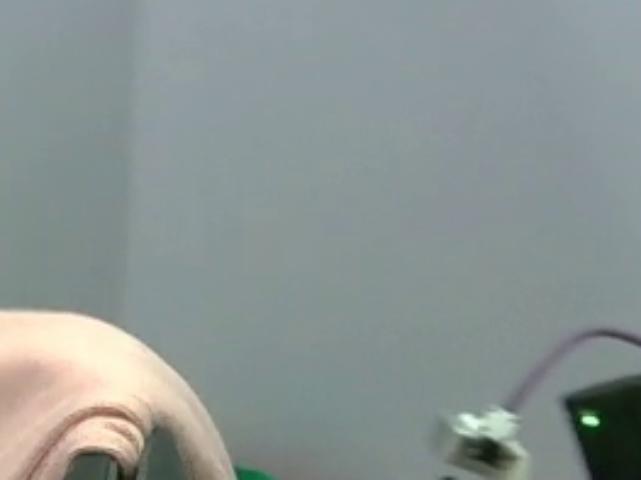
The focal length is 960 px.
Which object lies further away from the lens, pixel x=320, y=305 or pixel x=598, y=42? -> pixel x=320, y=305
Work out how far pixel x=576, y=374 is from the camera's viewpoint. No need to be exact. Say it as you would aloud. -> ninety centimetres
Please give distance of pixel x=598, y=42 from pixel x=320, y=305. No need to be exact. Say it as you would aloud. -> thirty-six centimetres
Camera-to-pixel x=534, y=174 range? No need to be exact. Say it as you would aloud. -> eighty-seven centimetres
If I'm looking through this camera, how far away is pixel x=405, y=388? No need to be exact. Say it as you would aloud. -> ninety-eight centimetres
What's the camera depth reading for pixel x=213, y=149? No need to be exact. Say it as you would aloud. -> one hundred one centimetres
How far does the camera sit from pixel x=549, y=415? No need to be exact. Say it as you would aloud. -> ninety-two centimetres
